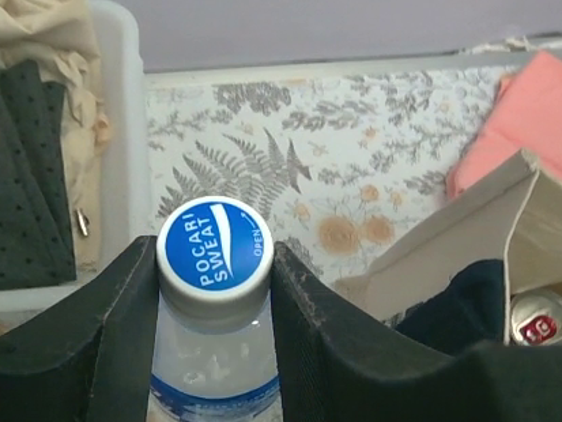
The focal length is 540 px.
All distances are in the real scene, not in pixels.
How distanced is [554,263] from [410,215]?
0.739 feet

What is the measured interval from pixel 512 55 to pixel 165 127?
42.6cm

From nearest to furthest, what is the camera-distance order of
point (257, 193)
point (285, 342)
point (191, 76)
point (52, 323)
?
point (52, 323)
point (285, 342)
point (257, 193)
point (191, 76)

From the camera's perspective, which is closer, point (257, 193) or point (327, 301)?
point (327, 301)

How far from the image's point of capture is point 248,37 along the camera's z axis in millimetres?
555

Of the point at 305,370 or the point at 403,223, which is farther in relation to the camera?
the point at 403,223

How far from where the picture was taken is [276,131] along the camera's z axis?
549mm

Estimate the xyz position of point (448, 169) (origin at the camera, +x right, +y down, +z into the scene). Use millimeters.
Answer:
(171, -43, 572)

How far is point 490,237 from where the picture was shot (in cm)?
27.0

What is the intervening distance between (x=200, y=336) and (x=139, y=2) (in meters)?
0.413

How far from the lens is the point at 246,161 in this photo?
1.737 ft

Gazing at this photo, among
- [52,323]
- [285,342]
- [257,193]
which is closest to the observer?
[52,323]

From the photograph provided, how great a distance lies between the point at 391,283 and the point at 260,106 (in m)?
0.243

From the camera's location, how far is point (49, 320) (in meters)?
0.086

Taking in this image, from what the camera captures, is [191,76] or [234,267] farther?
[191,76]

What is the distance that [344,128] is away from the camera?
22.31 inches

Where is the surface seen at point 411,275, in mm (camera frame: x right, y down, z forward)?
(86, 43, 370)

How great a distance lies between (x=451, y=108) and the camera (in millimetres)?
604

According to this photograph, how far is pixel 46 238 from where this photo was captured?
39.7 centimetres

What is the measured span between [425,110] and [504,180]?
1.090 feet

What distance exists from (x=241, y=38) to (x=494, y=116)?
28.2 cm

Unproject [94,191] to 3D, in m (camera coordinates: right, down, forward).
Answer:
(-0.167, -0.018, 0.462)

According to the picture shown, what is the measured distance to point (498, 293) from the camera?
240 millimetres
